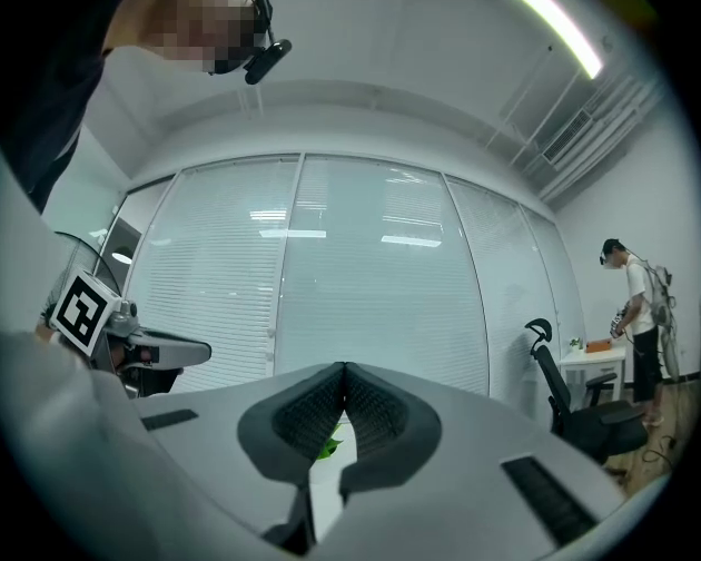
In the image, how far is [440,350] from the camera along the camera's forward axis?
0.723m

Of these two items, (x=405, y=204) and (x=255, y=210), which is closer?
(x=255, y=210)

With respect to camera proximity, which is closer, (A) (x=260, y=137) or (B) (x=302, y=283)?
(B) (x=302, y=283)

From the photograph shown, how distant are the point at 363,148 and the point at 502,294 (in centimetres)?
143.8

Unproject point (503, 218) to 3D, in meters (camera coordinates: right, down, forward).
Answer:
(1.318, -0.528, 1.101)

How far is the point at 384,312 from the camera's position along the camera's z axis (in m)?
0.752

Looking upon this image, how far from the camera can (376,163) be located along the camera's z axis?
107.6 cm

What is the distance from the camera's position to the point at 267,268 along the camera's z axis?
74.6 centimetres

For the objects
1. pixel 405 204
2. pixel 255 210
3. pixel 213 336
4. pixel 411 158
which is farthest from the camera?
pixel 411 158

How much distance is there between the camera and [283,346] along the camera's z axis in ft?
2.147

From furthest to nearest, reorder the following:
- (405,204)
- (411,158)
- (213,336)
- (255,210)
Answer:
(411,158) → (405,204) → (255,210) → (213,336)

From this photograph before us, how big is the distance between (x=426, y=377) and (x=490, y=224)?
3.932ft

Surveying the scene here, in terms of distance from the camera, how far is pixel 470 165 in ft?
4.164

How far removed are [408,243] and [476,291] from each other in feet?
1.621

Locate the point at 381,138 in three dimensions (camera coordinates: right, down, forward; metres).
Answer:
(0.266, -1.232, 1.188)

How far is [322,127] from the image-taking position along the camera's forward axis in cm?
116.1

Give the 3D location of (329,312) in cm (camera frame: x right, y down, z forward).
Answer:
(-9.0, 13.9, 72.4)

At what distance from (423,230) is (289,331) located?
88.8 cm

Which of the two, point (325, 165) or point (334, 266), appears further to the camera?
point (325, 165)

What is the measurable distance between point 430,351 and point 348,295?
0.466m

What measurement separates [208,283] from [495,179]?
2.555 m

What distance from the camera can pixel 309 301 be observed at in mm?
728

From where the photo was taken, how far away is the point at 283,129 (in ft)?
3.644
